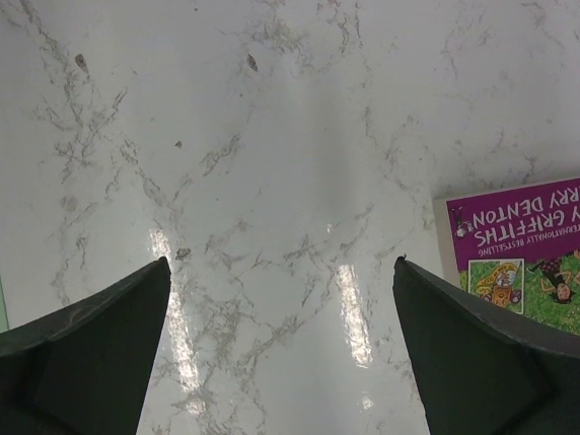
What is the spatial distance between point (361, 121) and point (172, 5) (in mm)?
163

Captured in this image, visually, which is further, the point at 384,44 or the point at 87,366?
the point at 384,44

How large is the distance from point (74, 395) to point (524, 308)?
27.9cm

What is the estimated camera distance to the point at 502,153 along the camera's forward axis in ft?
0.95

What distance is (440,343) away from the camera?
106 millimetres

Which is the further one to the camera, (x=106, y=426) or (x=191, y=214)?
(x=191, y=214)

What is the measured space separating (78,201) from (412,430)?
1.019ft

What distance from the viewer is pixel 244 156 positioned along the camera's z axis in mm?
294

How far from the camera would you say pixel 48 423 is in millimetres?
74

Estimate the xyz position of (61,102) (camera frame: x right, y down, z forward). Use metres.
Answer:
(-0.173, -0.087, 0.295)

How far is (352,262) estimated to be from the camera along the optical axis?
0.30 m

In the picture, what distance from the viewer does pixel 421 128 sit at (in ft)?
0.95

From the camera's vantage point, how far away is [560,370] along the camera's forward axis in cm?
6.0

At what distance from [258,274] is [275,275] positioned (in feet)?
0.04

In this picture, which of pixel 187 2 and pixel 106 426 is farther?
pixel 187 2

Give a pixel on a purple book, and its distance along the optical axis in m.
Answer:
(540,244), 0.267 m

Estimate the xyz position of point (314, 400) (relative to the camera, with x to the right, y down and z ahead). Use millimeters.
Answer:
(19, 140, 305)

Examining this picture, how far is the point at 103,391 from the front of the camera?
96 mm
